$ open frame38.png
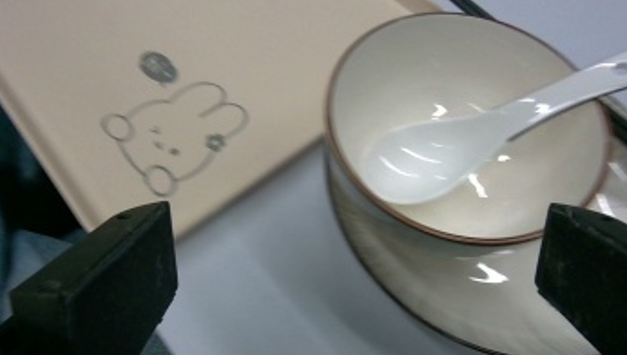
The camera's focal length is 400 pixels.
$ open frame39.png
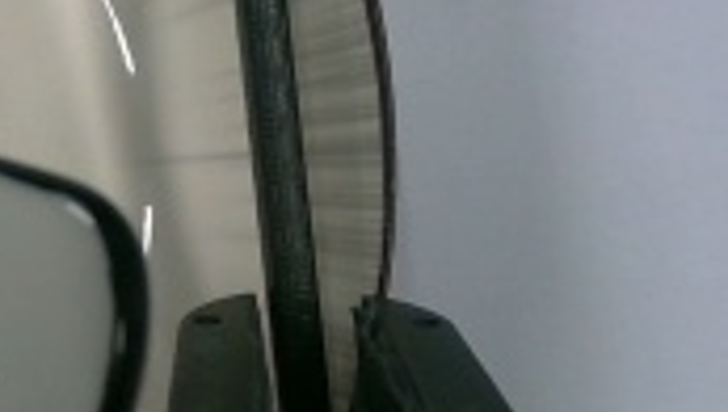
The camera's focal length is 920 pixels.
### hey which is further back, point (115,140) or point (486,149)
point (486,149)

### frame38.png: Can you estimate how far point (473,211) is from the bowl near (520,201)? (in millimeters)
22

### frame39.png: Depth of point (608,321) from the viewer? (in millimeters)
158

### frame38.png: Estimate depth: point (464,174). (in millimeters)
181

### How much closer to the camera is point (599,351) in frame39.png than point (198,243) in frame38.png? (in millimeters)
44

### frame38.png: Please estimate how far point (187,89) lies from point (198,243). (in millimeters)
103

